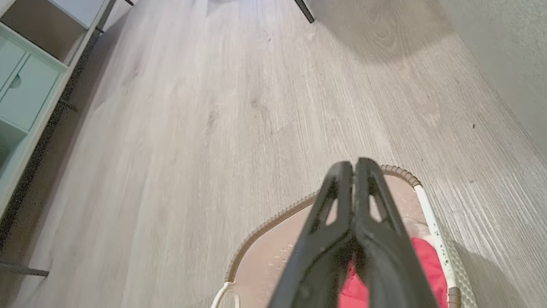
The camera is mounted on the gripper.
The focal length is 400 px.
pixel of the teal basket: Not in view
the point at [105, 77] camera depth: 219.0 cm
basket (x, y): [255, 255]
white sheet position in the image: Not in frame
